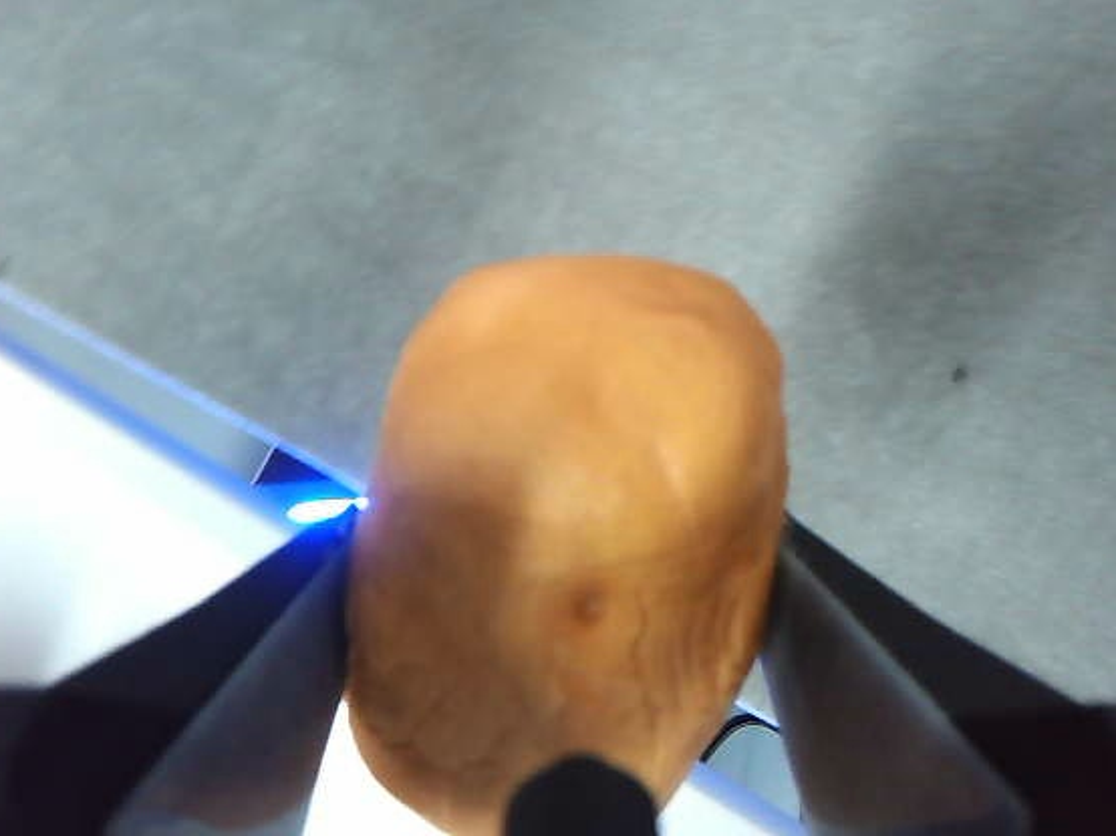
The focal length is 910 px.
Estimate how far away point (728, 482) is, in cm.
10.0
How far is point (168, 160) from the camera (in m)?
0.340
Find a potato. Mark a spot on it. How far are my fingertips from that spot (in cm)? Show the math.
Where the fingertips would meet: at (569, 525), depth ≈ 13.4 cm
Potato: at (565, 544), depth ≈ 9.4 cm
Ahead = object depth − fingertip depth = 9.4 − 13.4 = -4.0 cm
Right of the fingertips ≈ 0.0 cm
Down from the fingertips ≈ -0.6 cm
Straight-line distance = √(ahead² + right² + down²) = √((-4.0)² + 0.0² + (-0.6)²) = 4.0 cm
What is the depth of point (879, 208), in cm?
29.8
